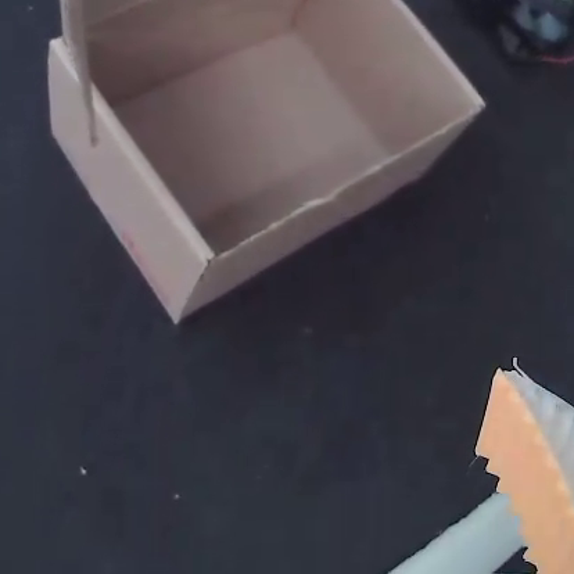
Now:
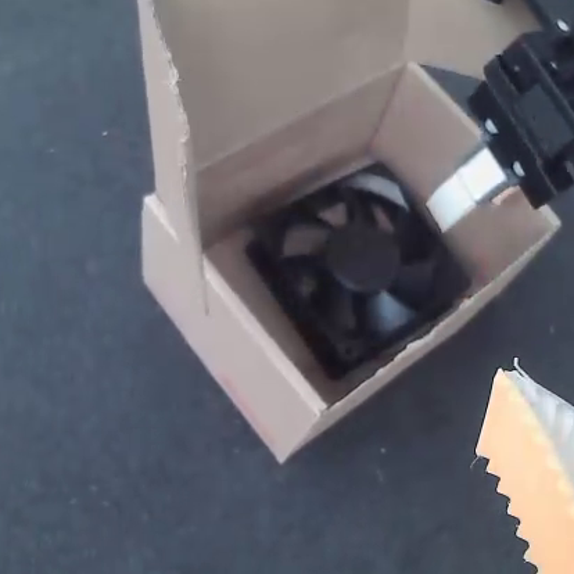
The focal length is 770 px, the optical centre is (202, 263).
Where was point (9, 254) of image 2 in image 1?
out of view
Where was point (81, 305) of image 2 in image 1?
out of view
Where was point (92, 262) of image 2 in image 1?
[10, 129]
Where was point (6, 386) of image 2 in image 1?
out of view
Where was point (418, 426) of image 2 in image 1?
[336, 299]
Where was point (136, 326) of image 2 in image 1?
[52, 191]
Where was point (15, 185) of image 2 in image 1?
out of view
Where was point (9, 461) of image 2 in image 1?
out of view
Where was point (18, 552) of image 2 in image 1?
out of view
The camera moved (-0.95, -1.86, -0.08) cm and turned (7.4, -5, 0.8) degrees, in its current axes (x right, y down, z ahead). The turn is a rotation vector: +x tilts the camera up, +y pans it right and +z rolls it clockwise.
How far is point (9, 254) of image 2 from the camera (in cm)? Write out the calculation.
In image 1: out of view, so can't triangulate
Depth by eye ≈ 42.4 cm
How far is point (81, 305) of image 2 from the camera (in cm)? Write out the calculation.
In image 1: out of view, so can't triangulate
Depth by eye ≈ 41.4 cm
